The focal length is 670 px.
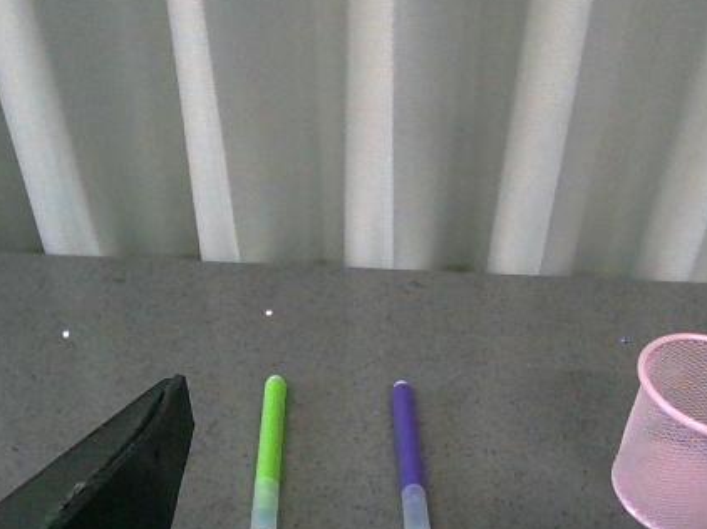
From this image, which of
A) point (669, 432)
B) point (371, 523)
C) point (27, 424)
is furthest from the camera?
point (27, 424)

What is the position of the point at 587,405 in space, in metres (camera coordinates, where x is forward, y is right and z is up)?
(0.499, 0.178, -0.108)

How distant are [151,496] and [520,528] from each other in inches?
14.43

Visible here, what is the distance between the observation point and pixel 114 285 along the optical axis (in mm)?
640

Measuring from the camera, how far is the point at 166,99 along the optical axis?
62.9cm

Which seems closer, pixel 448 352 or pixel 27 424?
pixel 27 424

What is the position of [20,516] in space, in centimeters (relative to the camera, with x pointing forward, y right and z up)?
(7.1, -3.4, -2.6)

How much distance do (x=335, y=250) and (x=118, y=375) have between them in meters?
0.26

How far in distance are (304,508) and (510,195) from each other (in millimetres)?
352

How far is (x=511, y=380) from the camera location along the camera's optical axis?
0.53 meters

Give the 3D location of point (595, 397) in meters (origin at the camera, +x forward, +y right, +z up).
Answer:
(0.508, 0.188, -0.104)

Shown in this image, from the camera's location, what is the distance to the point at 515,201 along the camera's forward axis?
627 millimetres

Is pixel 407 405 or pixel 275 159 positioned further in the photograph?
pixel 275 159

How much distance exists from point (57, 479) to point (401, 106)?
51.9 cm

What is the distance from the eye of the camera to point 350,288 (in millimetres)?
637

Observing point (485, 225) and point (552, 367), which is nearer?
point (552, 367)

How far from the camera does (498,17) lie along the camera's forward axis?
1.848 feet

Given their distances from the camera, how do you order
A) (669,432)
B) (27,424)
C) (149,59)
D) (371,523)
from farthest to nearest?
(149,59), (27,424), (371,523), (669,432)

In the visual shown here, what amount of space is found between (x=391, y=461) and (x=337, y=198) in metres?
0.30

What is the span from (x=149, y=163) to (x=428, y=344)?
333 millimetres

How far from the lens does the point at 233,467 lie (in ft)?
1.46

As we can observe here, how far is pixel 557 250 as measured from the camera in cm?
65.4

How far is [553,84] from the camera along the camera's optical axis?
551 millimetres
